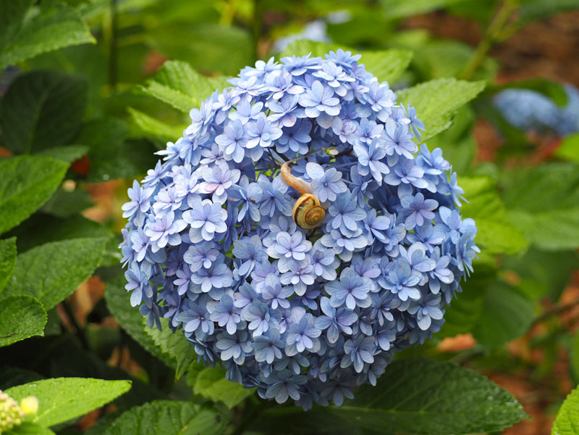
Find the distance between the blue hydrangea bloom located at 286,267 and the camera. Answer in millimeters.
399 millimetres

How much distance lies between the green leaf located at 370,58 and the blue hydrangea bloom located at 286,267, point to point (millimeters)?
193 millimetres

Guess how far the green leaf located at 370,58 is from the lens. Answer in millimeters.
548 millimetres

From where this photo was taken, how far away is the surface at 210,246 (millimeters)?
409 millimetres

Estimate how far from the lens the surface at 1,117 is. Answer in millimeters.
592 millimetres

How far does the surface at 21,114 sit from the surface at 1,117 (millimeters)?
12 millimetres

